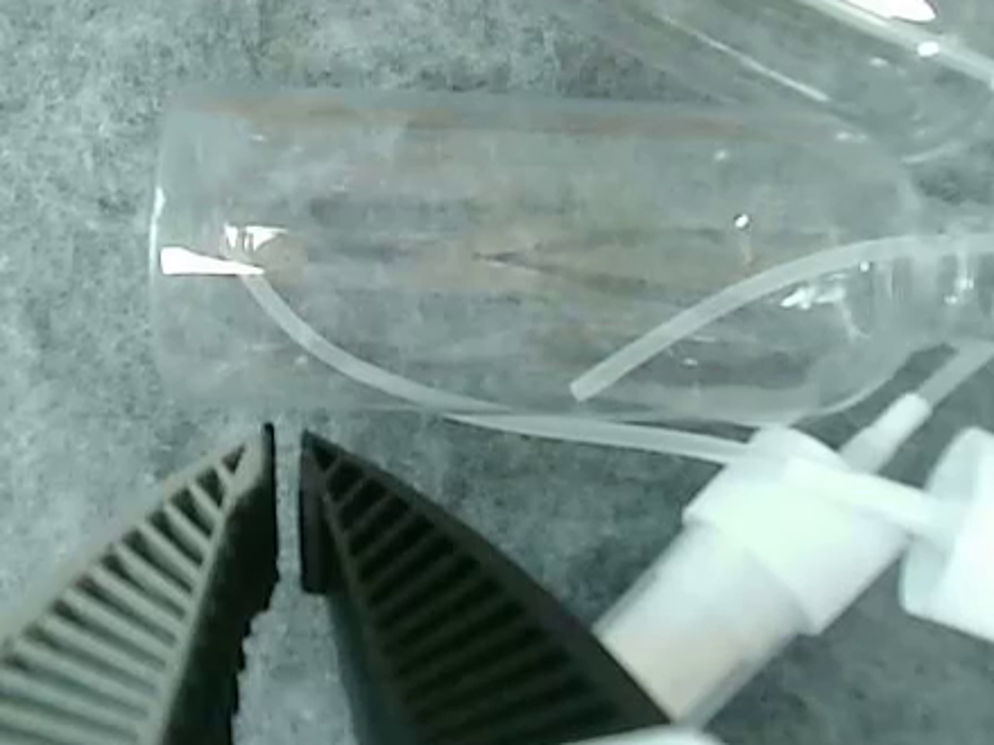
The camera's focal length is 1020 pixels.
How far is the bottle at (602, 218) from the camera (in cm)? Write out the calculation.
True size ≈ 4.7 cm
Edge pixels: (595, 412), (607, 102)
Size in the image = √((607 - 595)² + (412 - 102)²) = 310 px
Depth = focal length × true size / size in the image = 1020 × 4.7 / 310 = 15.5 cm
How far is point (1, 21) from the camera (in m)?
0.176
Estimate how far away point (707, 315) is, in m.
0.145
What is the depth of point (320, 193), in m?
0.154
